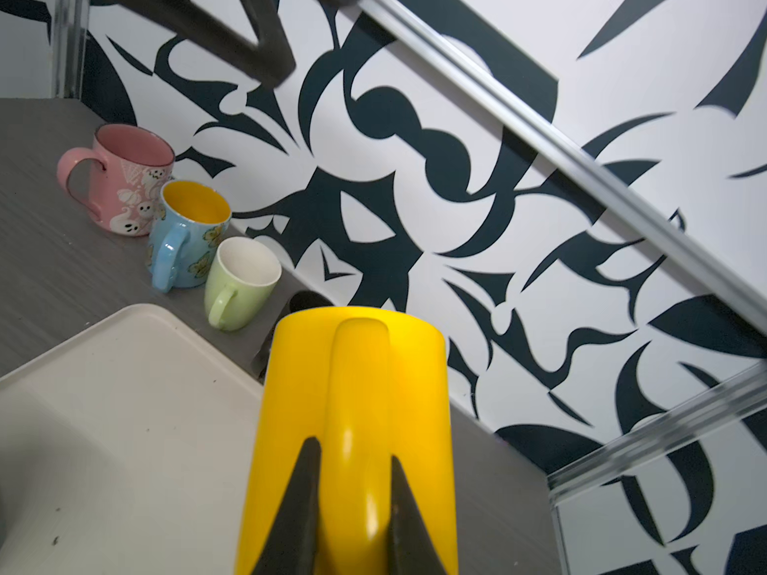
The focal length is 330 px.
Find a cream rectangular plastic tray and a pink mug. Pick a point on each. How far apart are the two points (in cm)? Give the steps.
Cream rectangular plastic tray: at (111, 433), depth ≈ 31.7 cm
Pink mug: at (131, 168), depth ≈ 40.8 cm
Offset across the image ≈ 27.0 cm
Depth offset = 40.8 - 31.7 = 9.1 cm
Straight-line distance = sqrt(offset across the image^2 + depth offset^2) = sqrt(27.0^2 + 9.1^2) = 28.5 cm
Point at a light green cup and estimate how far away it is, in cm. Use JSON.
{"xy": [246, 269], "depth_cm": 47.0}
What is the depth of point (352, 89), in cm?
51.1
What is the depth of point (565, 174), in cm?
44.6
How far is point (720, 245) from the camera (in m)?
0.447
